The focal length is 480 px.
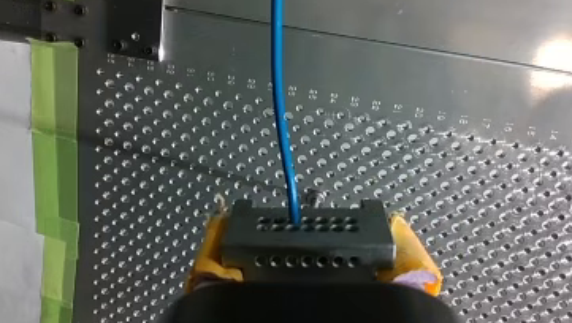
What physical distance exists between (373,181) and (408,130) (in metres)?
0.060

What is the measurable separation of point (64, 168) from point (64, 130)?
42 millimetres

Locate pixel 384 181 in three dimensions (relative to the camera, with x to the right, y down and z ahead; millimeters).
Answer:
(96, 19, 461)

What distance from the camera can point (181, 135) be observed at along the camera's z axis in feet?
1.583

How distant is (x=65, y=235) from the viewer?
0.541m

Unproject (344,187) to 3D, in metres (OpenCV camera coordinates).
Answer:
(0.058, 0.026, 0.470)

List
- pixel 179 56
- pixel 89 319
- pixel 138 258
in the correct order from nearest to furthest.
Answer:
1. pixel 179 56
2. pixel 138 258
3. pixel 89 319

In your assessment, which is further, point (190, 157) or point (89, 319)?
point (89, 319)

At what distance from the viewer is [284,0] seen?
1.402 feet

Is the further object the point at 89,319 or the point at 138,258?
the point at 89,319

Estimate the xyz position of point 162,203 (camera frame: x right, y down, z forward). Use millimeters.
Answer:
(-131, 45, 511)

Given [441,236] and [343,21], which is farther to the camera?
[441,236]

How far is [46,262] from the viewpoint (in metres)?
0.556

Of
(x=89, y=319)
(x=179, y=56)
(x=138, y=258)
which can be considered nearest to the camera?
(x=179, y=56)

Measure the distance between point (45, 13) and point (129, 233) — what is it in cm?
23.6

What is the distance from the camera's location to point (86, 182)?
20.35 inches

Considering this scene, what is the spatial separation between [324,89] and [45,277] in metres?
0.393

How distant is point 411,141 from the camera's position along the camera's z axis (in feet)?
1.465

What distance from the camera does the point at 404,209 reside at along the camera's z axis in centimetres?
46.7

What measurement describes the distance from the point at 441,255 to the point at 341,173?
0.131 metres

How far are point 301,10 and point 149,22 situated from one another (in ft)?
0.468

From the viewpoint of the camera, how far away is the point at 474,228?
0.461 meters

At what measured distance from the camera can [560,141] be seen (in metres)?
0.424
